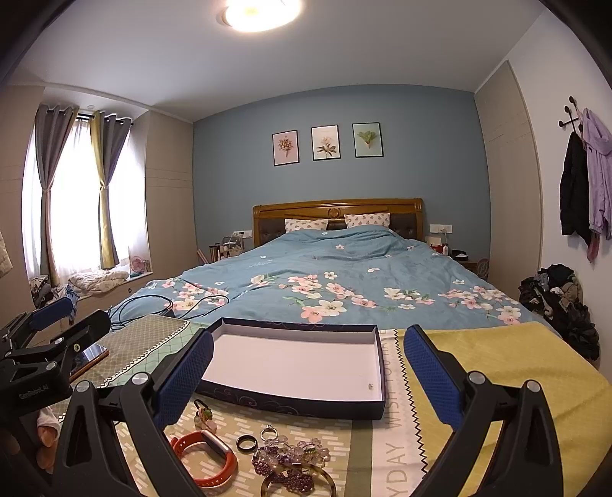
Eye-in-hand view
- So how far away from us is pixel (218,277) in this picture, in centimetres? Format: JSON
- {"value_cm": 125.2}
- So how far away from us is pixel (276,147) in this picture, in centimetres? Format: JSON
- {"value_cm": 241.1}
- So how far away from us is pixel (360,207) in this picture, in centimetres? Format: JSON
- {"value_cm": 224.8}
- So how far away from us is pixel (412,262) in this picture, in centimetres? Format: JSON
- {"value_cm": 129.8}
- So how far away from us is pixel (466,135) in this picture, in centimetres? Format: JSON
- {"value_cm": 184.3}
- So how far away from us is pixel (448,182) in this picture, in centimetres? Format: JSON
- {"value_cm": 203.1}
